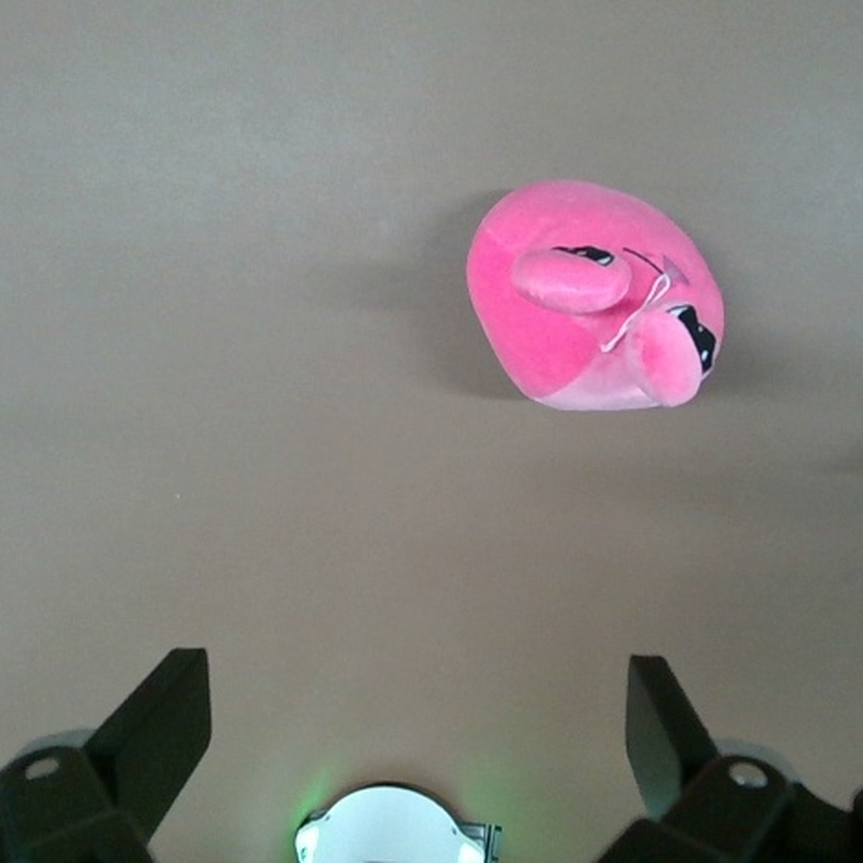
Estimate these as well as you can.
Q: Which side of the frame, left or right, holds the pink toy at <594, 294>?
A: right
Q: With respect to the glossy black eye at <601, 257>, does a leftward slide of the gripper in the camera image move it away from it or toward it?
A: away from it
